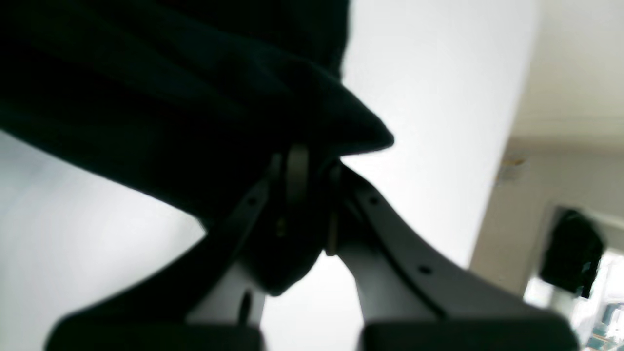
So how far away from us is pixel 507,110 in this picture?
44.7cm.

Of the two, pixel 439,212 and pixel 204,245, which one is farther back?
Pixel 439,212.

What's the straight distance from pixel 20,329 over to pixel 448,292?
30.2cm.

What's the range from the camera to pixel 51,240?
19.9cm.

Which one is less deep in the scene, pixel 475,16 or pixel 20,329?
Pixel 20,329.

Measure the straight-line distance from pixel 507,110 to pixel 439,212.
22.2cm.

